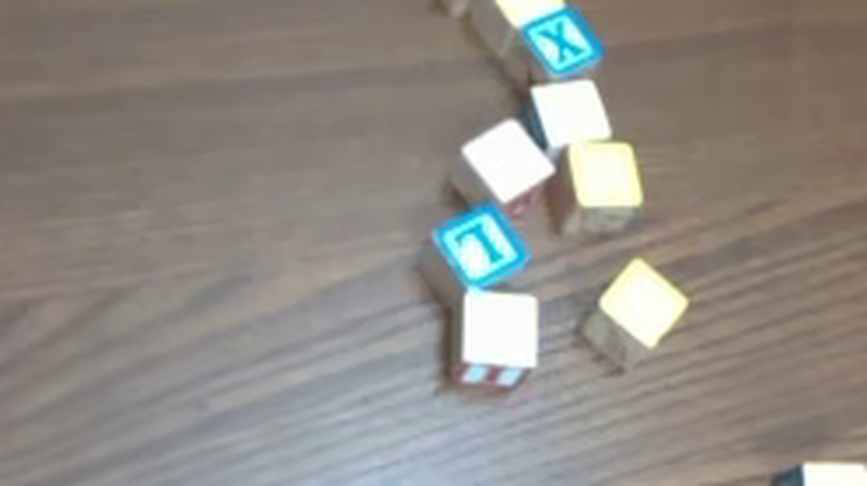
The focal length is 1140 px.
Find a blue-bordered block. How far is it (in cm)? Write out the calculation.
Position in the image: (473, 256)
Edge pixels: (427, 276), (515, 232)
Apparent span = √((515 − 427)² + (276 − 232)²) = 98 px
Physical span ≈ 4.1 cm
Distance from the camera = focal length × physical span ÷ apparent span = 1140 × 4.1 ÷ 98 = 47.7 cm
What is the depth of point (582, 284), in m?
0.510
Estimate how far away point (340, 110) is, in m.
0.506
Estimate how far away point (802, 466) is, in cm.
47.7
